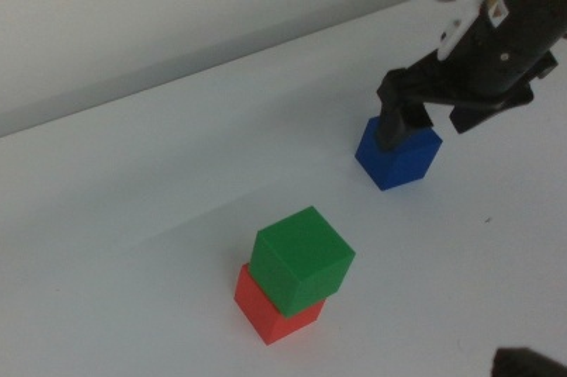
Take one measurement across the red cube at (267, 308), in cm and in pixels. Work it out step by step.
Physical span ≈ 6.1 cm
Edge pixels: (234, 293), (304, 326)
Span in the image = √((304 − 234)² + (326 − 293)²) = 77 px
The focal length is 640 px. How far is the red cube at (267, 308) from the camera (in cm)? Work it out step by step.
Distance = focal length × physical span / span in the image = 640 × 6.1 / 77 = 50.7 cm
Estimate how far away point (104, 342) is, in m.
0.48
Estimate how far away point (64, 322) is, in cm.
49.1
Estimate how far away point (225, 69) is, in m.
0.69
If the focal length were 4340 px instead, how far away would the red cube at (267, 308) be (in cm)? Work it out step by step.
Distance = focal length × physical span / span in the image = 4340 × 6.1 / 77 = 343.8 cm
